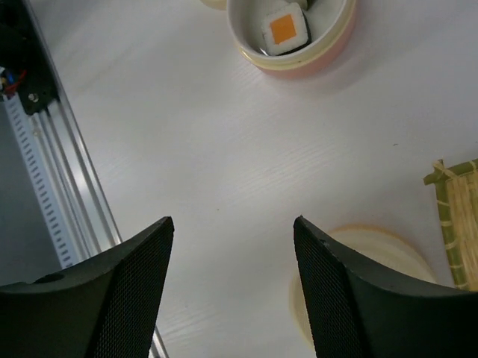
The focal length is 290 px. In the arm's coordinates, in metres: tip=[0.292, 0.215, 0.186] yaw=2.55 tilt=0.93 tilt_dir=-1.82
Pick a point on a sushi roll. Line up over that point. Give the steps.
Sushi roll: pixel (284, 28)
Going straight down, the gripper lands at: (299, 198)
Error right in the picture: about -0.008 m
Error up in the picture: about 0.160 m
Picture right, in the arm's axes = (cos(yaw), sin(yaw)) = (cos(2.55), sin(2.55)) = (-0.830, 0.558)
Picture up, in the arm's axes = (-sin(yaw), cos(yaw)) = (-0.558, -0.830)
Move = error right * picture right + error up * picture up = -0.008 * (-0.830, 0.558) + 0.160 * (-0.558, -0.830) = (-0.083, -0.137) m
Goal = tip + move = (0.292, 0.215) + (-0.083, -0.137) = (0.209, 0.078) m
Length of the move = sqrt((-0.083)^2 + (-0.137)^2) = 0.160 m
Already lined up (within 0.02 m)? 0.160 >= 0.02, so no
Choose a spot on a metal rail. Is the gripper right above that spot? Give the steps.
Metal rail: pixel (60, 186)
Going straight down, the gripper lands at: (299, 198)
Error right in the picture: about -0.363 m
Error up in the picture: about 0.004 m
Picture right, in the arm's axes = (cos(yaw), sin(yaw)) = (cos(2.55), sin(2.55)) = (-0.830, 0.558)
Picture up, in the arm's axes = (-sin(yaw), cos(yaw)) = (-0.558, -0.830)
Move = error right * picture right + error up * picture up = -0.363 * (-0.830, 0.558) + 0.004 * (-0.558, -0.830) = (0.299, -0.206) m
Goal = tip + move = (0.292, 0.215) + (0.299, -0.206) = (0.591, 0.009) m
Length of the move = sqrt(0.299^2 + (-0.206)^2) = 0.363 m
Lined up (within 0.02 m)? 0.363 >= 0.02, so no
